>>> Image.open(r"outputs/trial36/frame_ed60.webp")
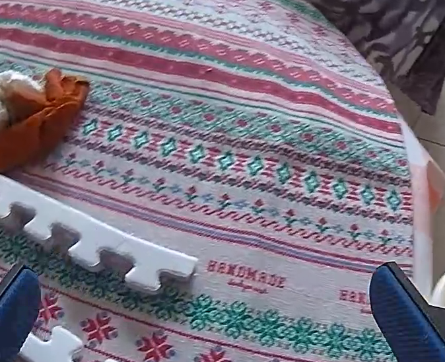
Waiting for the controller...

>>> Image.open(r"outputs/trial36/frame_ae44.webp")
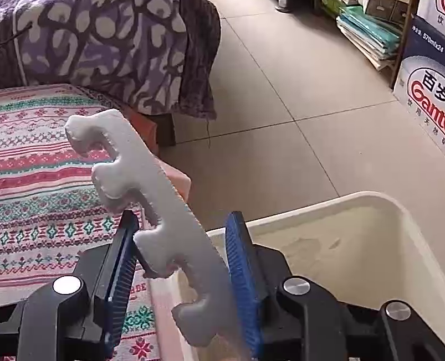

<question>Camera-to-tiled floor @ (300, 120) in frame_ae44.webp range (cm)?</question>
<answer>Looks like 77.0 cm.</answer>
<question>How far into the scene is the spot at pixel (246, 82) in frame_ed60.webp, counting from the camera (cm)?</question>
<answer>Looks like 28.2 cm.</answer>
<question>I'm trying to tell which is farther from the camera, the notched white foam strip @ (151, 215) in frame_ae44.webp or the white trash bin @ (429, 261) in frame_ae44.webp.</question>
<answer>The white trash bin is farther.</answer>
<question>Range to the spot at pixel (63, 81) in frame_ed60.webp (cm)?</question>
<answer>The depth is 24.7 cm.</answer>
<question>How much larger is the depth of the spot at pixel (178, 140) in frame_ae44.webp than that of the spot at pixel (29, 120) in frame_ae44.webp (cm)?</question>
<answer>Looks like 35.0 cm.</answer>
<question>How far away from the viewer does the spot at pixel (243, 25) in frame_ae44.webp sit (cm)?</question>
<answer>About 108.7 cm.</answer>
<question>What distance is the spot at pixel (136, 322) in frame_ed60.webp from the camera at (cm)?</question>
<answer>I'd estimate 18.5 cm.</answer>
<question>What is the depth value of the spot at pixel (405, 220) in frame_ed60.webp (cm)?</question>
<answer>22.8 cm or so.</answer>
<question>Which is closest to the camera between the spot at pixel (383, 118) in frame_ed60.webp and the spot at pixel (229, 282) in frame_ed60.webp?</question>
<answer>The spot at pixel (229, 282) in frame_ed60.webp, by the look of it.</answer>
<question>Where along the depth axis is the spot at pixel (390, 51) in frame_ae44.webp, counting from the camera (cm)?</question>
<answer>The camera is 76.8 cm from the spot at pixel (390, 51) in frame_ae44.webp.</answer>
